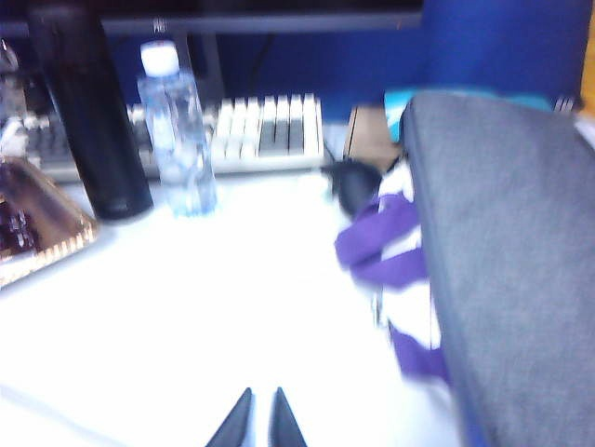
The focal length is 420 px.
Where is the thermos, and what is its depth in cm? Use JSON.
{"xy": [94, 112], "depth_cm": 41.2}
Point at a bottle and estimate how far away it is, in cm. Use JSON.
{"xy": [178, 140], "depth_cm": 41.9}
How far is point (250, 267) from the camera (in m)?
0.402
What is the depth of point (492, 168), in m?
0.366
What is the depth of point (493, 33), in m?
0.605
